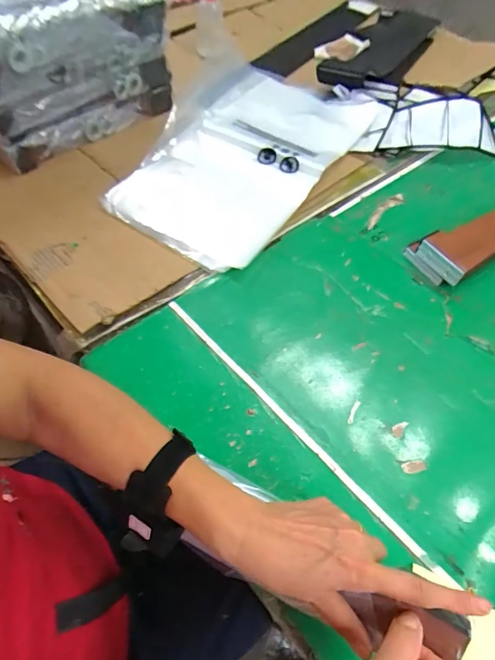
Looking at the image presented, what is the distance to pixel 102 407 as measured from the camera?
0.315 metres

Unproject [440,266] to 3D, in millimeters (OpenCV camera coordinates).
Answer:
(279, -85, 629)

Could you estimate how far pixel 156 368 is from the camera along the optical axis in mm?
522

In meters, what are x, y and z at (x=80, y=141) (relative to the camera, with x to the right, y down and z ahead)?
(-0.318, -0.344, 0.786)

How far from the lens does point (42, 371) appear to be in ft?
1.011

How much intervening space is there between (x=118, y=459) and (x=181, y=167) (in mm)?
593

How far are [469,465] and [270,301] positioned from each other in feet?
1.059

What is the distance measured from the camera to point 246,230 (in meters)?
0.662

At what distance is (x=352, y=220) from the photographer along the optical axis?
0.726m

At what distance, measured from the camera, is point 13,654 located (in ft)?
0.652

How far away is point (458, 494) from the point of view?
44.3 centimetres

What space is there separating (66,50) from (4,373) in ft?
2.012

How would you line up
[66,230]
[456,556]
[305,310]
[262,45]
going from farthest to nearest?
[262,45]
[66,230]
[305,310]
[456,556]

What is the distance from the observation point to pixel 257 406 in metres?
0.492

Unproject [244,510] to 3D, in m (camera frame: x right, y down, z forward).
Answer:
(-0.003, 0.146, 0.305)

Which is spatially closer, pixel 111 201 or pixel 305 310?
pixel 305 310

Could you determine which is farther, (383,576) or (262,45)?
(262,45)

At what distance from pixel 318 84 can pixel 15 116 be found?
0.594 meters

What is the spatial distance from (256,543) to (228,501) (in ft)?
0.121

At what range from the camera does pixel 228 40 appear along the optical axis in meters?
1.036

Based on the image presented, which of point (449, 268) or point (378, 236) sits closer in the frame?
point (449, 268)

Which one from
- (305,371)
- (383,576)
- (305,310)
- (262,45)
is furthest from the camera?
(262,45)

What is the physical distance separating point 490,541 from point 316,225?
0.513 meters
